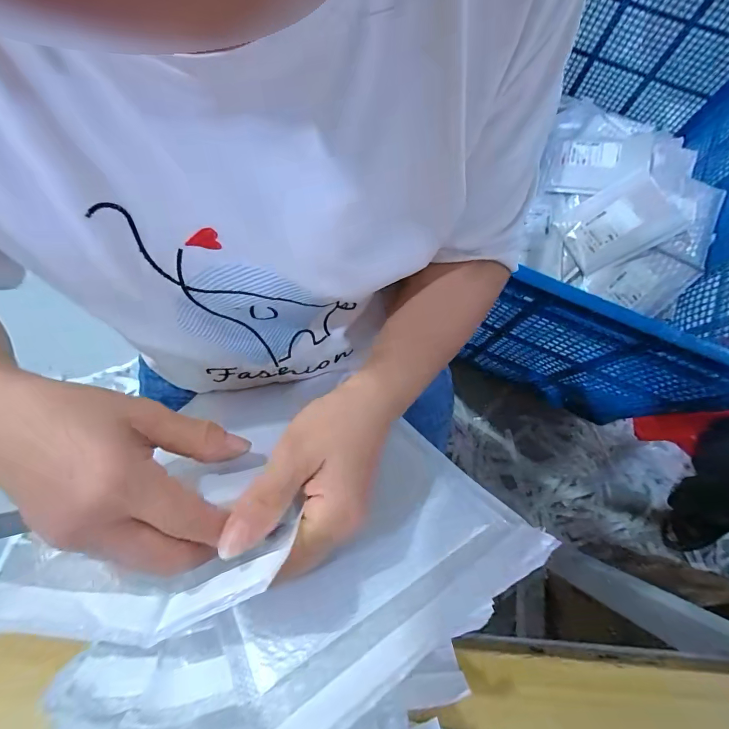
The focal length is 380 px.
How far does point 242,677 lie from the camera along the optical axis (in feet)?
0.606

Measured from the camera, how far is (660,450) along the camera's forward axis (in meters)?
0.989

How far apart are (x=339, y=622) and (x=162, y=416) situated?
0.495 ft

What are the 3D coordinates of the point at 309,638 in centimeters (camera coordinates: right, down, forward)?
(-2.9, 14.3, 19.8)

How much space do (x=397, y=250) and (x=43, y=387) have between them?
22.1 cm

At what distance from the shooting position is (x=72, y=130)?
0.577 feet

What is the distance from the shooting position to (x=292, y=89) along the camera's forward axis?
17.8 cm

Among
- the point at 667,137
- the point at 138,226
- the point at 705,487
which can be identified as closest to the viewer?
the point at 138,226

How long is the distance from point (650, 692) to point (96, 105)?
0.549 meters

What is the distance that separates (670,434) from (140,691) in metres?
1.199

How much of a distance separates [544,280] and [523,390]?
0.481 m

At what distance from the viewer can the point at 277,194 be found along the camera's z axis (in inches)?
8.25

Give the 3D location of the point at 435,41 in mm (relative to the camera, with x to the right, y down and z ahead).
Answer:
(33, -152, 175)

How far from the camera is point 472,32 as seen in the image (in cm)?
17.6

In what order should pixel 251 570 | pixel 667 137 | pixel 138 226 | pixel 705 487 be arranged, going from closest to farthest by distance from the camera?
1. pixel 251 570
2. pixel 138 226
3. pixel 705 487
4. pixel 667 137

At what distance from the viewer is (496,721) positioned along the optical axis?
31.5cm

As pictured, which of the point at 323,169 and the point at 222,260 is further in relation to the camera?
the point at 222,260

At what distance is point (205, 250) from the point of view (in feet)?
0.756

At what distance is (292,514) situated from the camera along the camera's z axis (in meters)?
0.211

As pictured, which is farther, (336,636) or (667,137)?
(667,137)

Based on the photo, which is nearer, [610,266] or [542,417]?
[610,266]

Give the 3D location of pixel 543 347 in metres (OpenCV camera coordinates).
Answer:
(0.353, -0.035, 0.739)

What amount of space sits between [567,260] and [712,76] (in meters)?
0.623
